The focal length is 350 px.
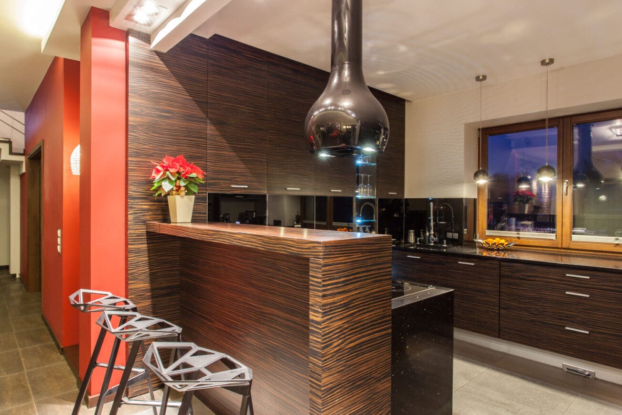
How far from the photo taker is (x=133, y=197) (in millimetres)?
2373

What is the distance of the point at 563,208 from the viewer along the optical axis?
12.6ft

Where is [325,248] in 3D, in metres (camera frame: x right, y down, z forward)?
(0.05, 0.15, 1.26)

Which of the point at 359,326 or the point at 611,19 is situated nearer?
the point at 359,326

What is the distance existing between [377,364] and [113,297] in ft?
4.83

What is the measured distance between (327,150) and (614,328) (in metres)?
2.71

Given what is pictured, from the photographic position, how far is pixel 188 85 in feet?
8.78

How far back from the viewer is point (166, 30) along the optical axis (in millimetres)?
2276

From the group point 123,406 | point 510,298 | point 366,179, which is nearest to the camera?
point 123,406

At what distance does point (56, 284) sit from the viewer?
3.32 metres

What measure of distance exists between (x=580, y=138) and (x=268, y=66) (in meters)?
3.26

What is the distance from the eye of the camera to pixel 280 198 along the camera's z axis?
3386 mm

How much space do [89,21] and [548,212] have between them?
4582 millimetres

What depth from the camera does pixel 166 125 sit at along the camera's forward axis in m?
2.54

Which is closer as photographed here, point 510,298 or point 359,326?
point 359,326

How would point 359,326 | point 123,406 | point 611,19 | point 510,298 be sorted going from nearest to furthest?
1. point 359,326
2. point 123,406
3. point 611,19
4. point 510,298

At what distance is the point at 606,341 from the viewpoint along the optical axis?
9.31 feet

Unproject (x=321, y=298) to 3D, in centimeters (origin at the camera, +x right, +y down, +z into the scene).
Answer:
(3, 32, 126)

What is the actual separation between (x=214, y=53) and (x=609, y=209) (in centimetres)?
399

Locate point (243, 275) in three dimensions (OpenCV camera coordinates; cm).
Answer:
(-38, 38, 196)

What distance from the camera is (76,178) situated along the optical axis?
10.1ft

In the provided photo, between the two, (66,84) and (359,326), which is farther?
(66,84)

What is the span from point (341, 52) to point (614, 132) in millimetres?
3292
